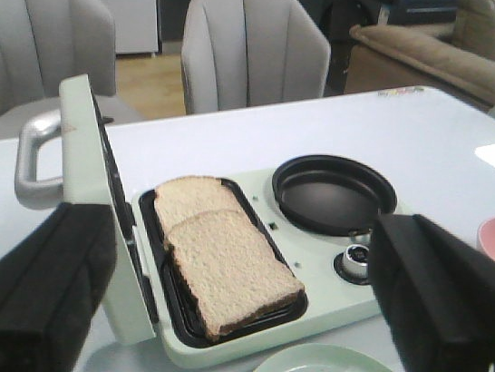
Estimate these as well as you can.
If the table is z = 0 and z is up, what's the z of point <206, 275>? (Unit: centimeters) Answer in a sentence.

Its height is 7.9 centimeters.

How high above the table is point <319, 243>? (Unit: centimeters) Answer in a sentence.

It's 5.8 centimeters up.

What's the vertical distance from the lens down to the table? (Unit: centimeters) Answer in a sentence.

The camera is at 42.5 centimeters.

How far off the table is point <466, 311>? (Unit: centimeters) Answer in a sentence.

Its height is 36.4 centimeters.

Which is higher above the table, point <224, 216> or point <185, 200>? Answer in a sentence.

It's point <224, 216>.

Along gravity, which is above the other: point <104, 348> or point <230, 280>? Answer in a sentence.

Point <230, 280> is higher.

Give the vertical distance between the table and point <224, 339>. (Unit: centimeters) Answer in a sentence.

Its height is 5.9 centimeters.

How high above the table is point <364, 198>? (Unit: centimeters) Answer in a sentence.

It's 5.6 centimeters up.

